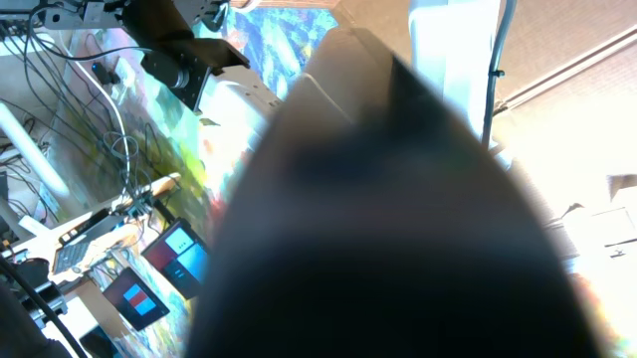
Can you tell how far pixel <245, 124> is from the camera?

33.5 cm

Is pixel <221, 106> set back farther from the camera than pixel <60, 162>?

No

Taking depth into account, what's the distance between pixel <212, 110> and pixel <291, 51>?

69.0 cm

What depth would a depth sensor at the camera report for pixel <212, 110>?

34.3 cm

